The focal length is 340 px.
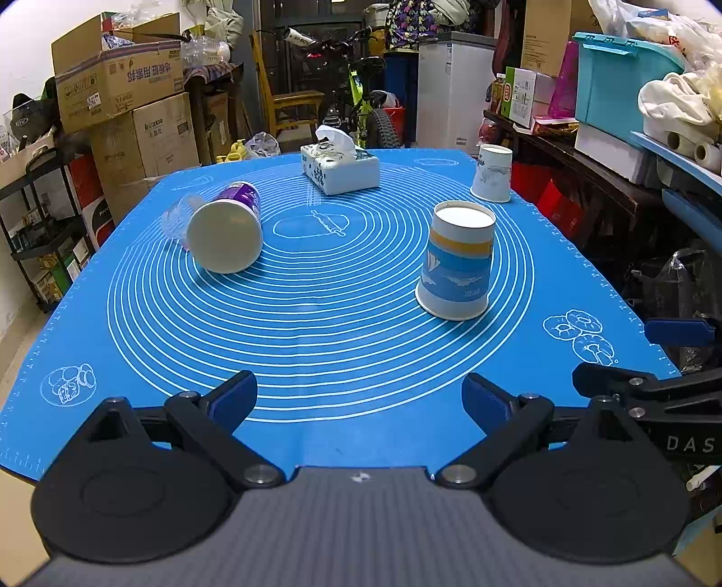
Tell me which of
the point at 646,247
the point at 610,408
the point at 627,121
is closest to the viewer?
the point at 610,408

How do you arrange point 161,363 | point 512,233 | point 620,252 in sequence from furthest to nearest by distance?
point 620,252 → point 512,233 → point 161,363

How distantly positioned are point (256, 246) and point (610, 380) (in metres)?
0.314

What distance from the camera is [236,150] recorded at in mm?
1621

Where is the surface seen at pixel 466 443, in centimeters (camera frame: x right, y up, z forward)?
(6.7, -9.4, 19.4)

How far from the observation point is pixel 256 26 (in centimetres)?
176.9

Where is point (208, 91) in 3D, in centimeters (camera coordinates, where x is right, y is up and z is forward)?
(-75.6, 101.2, 131.6)

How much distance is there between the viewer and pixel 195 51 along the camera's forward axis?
101.1 cm

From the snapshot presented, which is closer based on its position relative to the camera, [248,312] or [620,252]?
[248,312]

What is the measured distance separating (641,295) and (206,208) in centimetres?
81.9

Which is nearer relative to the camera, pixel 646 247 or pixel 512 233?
pixel 512 233

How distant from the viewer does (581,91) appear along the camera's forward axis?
2.085ft

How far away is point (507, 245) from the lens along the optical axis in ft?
1.238

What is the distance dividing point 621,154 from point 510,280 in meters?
0.634

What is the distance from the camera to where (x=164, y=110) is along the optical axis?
0.922 metres

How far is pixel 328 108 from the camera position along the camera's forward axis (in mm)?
1739

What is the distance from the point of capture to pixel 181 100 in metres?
1.014

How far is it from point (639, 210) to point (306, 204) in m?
0.668

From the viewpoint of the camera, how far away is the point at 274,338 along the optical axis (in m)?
0.269

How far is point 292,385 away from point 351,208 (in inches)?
11.29

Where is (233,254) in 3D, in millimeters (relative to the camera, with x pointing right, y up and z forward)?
(-130, 42, 326)

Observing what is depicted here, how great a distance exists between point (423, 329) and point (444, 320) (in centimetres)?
2.2

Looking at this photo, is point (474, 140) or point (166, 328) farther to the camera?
point (474, 140)
